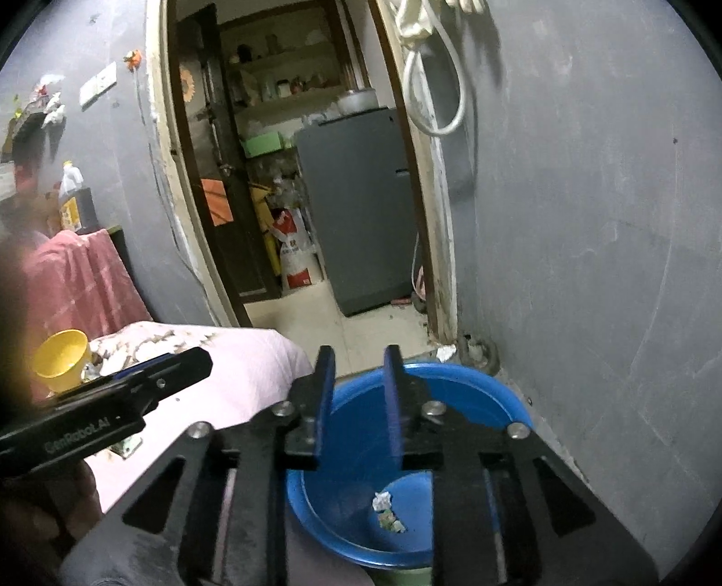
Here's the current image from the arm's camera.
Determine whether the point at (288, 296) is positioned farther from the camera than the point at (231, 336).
yes
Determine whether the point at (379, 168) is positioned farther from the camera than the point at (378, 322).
no
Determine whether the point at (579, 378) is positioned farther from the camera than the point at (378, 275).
no
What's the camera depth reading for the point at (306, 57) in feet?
5 ft
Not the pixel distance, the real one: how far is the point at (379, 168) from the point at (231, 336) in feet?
3 ft
